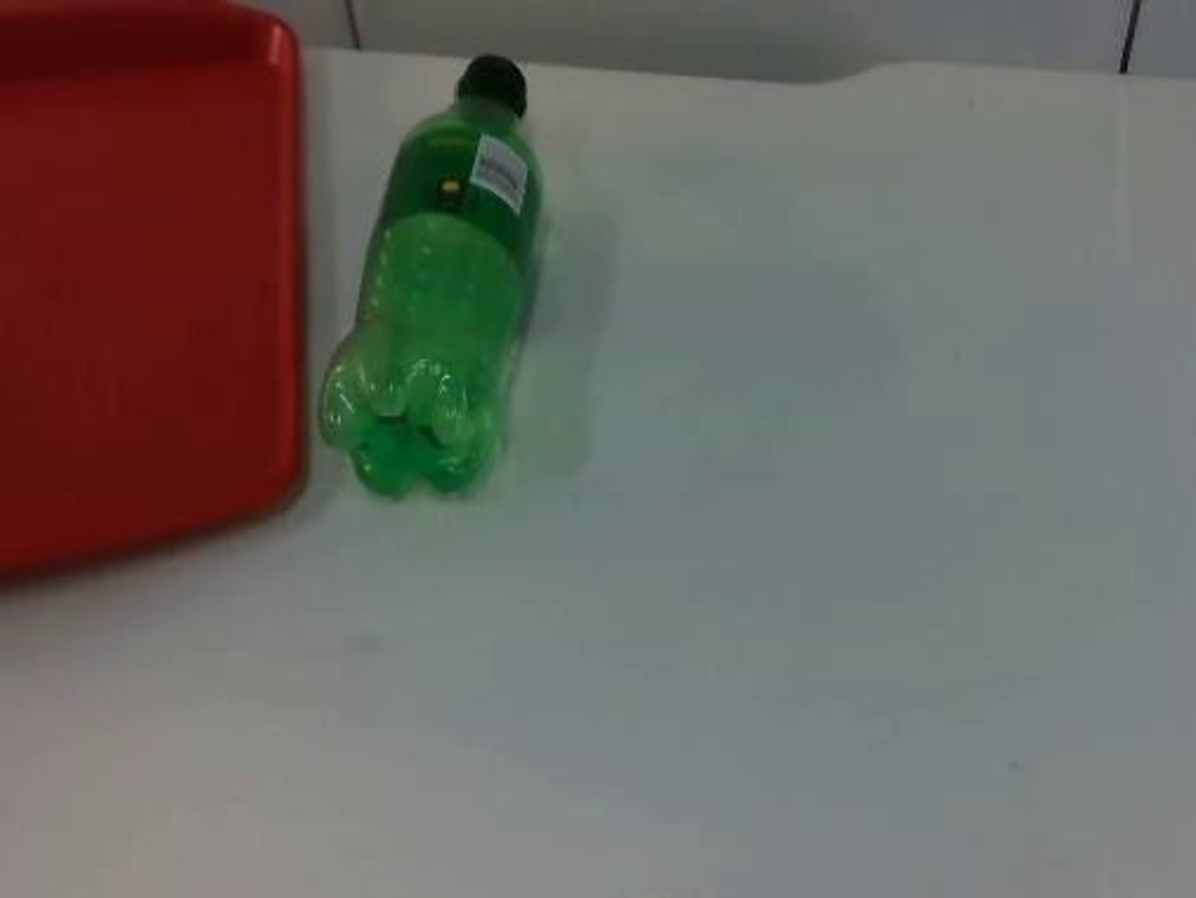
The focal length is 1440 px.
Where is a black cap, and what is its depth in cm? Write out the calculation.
Location: (490, 76)
Endpoints: (466, 73), (525, 91)
Size in the image = sqrt((525 - 466)^2 + (91 - 73)^2) = 62 px
Real size: about 2.6 cm
Distance = focal length * real size / size in the image = 1440 * 2.6 / 62 = 60.4 cm
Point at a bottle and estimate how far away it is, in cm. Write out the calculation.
Location: (417, 379)
Endpoints: (368, 259), (527, 295)
Size in the image = sqrt((527 - 368)^2 + (295 - 259)^2) = 163 px
Real size: about 5.9 cm
Distance = focal length * real size / size in the image = 1440 * 5.9 / 163 = 52.1 cm
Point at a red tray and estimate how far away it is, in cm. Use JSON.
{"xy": [150, 112], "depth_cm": 68.5}
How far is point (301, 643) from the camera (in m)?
0.482
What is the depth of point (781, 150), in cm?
66.2
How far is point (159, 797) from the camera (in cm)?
44.4
